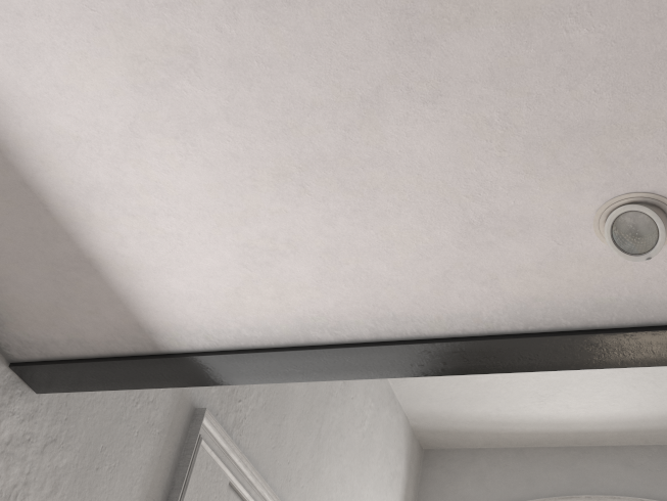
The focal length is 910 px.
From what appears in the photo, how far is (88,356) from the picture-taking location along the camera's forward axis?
2656 millimetres

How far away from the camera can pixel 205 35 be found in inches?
67.1

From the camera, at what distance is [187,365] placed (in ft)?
8.43

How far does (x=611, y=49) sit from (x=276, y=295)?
41.4 inches

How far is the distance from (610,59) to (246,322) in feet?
3.92

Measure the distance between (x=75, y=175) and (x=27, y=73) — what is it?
0.28 meters

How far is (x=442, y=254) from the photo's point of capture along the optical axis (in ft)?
6.69

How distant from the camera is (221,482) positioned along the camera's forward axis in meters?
3.88

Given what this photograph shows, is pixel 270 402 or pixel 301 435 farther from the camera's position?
pixel 301 435

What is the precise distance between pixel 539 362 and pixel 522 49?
0.94m

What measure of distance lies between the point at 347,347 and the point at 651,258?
851 mm

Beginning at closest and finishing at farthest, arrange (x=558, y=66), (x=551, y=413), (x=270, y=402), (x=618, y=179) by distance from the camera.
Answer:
(x=558, y=66)
(x=618, y=179)
(x=270, y=402)
(x=551, y=413)

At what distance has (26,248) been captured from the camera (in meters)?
2.31

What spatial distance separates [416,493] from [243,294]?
15.0 feet

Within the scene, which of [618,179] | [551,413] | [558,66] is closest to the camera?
[558,66]

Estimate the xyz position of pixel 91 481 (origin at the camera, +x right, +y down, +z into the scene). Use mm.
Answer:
(-814, 776, 3071)

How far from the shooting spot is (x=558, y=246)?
6.41ft

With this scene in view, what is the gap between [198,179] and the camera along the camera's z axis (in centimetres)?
200

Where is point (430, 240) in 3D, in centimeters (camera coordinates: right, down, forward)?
(22, -2, 201)

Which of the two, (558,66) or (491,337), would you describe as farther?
(491,337)

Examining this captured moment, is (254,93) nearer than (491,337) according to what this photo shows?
Yes

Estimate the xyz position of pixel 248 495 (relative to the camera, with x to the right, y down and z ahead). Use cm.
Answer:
(-38, 110, 407)

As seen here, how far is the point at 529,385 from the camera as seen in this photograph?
5.87m
